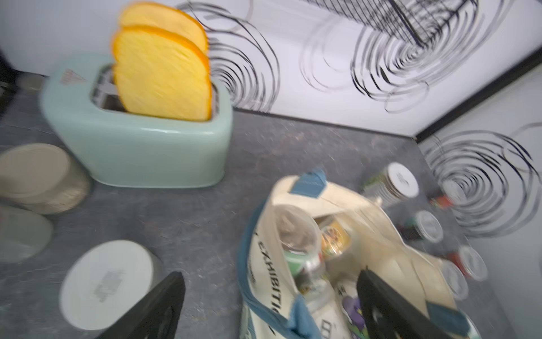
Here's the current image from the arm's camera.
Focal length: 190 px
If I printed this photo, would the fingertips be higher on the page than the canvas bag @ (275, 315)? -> yes
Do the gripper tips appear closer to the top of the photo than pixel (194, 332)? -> yes
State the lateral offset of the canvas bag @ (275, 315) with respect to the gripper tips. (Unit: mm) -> right by 6
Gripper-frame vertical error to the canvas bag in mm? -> down by 102
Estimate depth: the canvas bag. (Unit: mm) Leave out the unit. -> 175
